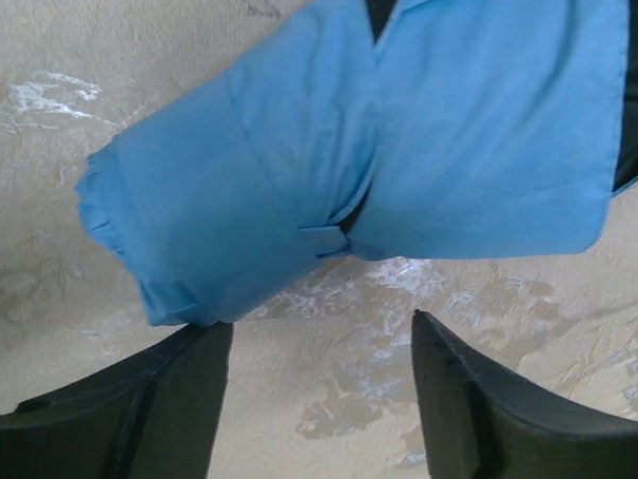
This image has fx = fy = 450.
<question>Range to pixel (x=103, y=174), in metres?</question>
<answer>around 0.120 m</answer>
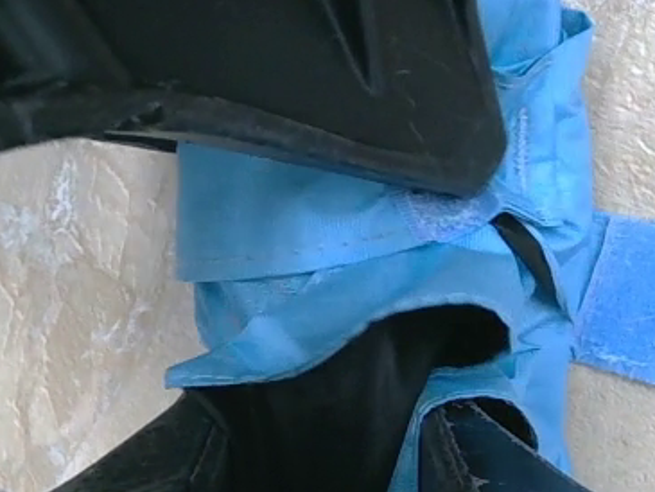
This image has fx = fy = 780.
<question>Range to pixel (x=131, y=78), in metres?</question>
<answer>around 0.068 m</answer>
